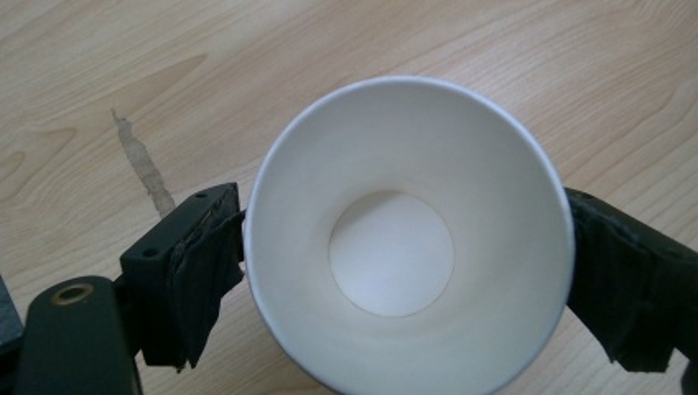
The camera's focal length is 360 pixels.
How far away does the spot at (160, 162) sit from the point where this was shot?
Options: 28.2 cm | 47.8 cm | 9.8 cm | 16.6 cm
Answer: 16.6 cm
How far is the spot at (116, 55) from where the picture was taken?
Options: 11.7 cm | 17.9 cm
Answer: 17.9 cm
What's the camera's distance to the spot at (272, 114)?
Options: 17.2 cm | 9.5 cm
Answer: 17.2 cm
What's the camera depth reading for the spot at (173, 91)?
Options: 5.2 cm | 2.8 cm | 9.5 cm | 17.5 cm
Answer: 17.5 cm
distance camera the spot at (428, 41)
Options: 18.3 cm | 31.1 cm
Answer: 18.3 cm
How far does the camera sit from the spot at (173, 311)?
Options: 2.2 cm | 3.7 cm | 10.8 cm | 6.3 cm
Answer: 6.3 cm
